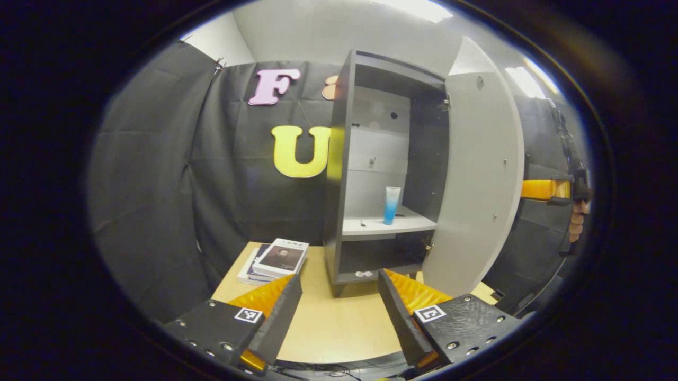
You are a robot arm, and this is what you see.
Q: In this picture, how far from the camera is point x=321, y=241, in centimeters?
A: 98.9
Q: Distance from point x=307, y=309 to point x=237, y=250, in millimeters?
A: 678
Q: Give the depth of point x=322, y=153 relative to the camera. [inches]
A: 35.1
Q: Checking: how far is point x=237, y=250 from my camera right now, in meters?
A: 0.896
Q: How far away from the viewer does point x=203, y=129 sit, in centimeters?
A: 73.0
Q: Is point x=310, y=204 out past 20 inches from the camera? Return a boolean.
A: true
